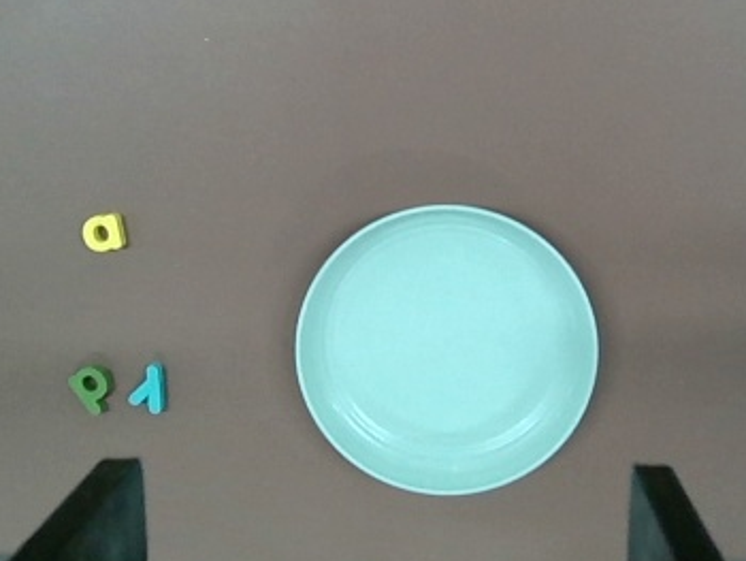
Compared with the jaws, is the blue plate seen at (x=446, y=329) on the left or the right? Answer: Right
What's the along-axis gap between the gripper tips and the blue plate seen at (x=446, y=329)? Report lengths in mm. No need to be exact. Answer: ~387 millimeters
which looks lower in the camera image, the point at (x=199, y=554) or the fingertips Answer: The point at (x=199, y=554)
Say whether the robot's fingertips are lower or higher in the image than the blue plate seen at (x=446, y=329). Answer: Lower
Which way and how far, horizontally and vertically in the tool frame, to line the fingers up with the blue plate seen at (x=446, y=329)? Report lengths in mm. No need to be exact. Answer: 13 millimeters right, then 85 millimeters down
